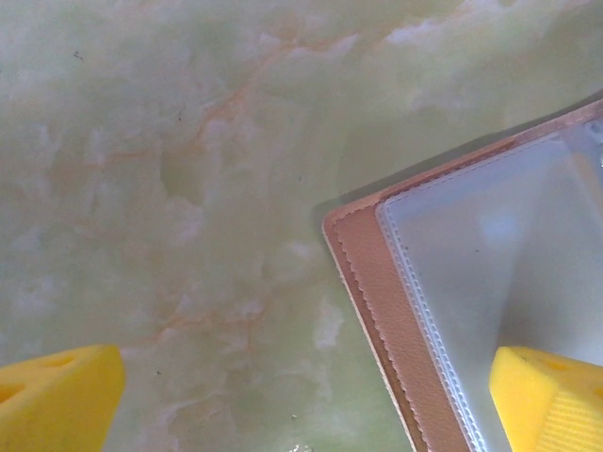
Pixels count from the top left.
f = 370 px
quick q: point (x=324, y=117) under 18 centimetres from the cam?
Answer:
Yep.
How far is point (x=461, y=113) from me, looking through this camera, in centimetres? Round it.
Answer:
Roughly 11 centimetres.
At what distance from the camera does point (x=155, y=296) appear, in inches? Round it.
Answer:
Roughly 5 inches.
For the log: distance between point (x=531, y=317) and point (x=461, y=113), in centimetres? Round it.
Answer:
roughly 6 centimetres
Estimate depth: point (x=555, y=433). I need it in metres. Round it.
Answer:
It's 0.07 metres away.
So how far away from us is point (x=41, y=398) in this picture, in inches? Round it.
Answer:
It's 3 inches away.
